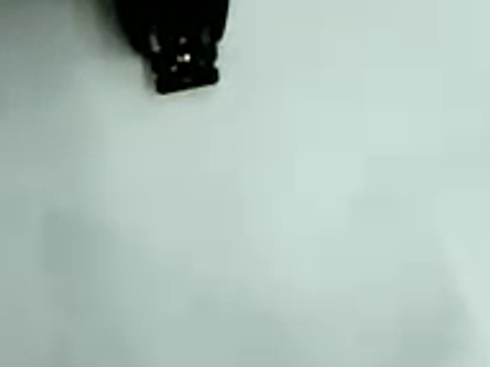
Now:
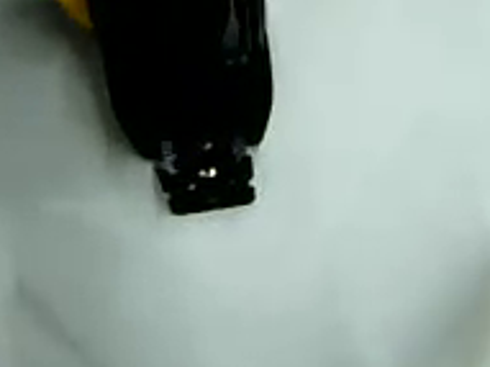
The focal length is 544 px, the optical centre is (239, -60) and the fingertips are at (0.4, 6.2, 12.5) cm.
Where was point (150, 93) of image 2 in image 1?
out of view
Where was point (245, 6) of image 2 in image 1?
out of view
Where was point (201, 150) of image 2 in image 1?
[178, 42]
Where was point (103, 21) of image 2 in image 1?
out of view
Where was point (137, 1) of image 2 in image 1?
out of view
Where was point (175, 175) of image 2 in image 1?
[161, 55]
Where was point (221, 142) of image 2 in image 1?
[192, 34]
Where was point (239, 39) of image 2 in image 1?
out of view
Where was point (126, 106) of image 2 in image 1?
out of view
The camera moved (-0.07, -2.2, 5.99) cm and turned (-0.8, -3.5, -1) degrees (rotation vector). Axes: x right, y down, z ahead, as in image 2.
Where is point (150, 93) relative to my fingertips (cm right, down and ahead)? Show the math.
Match in image 1: out of view, so can't triangulate
Estimated depth ≈ 13.9 cm
Right of the camera ≈ -2.4 cm
Down from the camera ≈ 4.1 cm
Offset = (right, down, depth) - fingertips = (-2.4, 4.1, 13.9) - (0.4, 6.2, 12.5) = (-2.8, -2.1, 1.4) cm
Would the fingertips close on that exact spot? no
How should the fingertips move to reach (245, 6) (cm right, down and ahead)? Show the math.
Match in image 1: out of view, so can't triangulate
Estimated depth ≈ 13.4 cm
Right of the camera = (x - centre x) * depth / focal length = (245 - 239) * 13.4 / 544 = 0.1 cm
Down from the camera = (y - centre y) * depth / focal length = (6 - (-60)) * 13.4 / 544 = 1.6 cm
Offset = (right, down, depth) - fingertips = (0.1, 1.6, 13.4) - (0.4, 6.2, 12.5) = (-0.3, -4.6, 0.9) cm
Would the fingertips close on that exact spot? no
